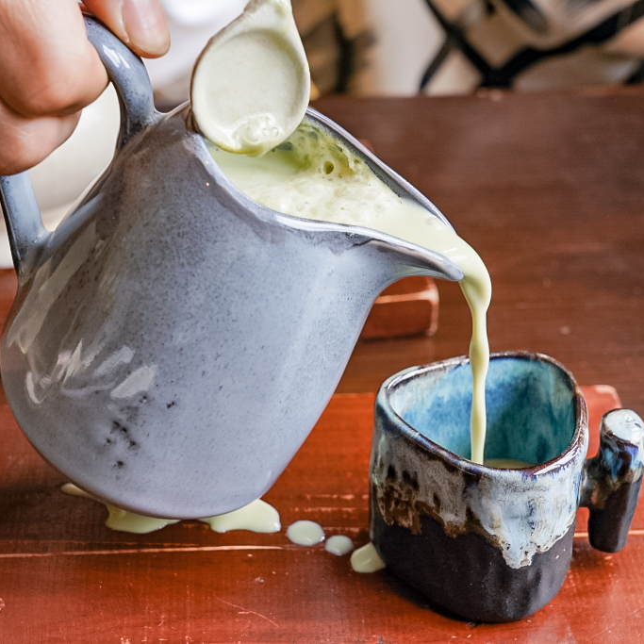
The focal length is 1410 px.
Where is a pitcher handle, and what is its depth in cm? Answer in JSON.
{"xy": [128, 127], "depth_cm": 40.5}
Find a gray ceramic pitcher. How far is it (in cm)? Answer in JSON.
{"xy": [182, 317], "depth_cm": 39.1}
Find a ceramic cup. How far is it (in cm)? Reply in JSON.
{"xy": [489, 506], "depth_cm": 41.7}
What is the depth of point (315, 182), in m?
0.428
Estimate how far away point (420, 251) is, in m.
0.400
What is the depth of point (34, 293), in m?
0.411
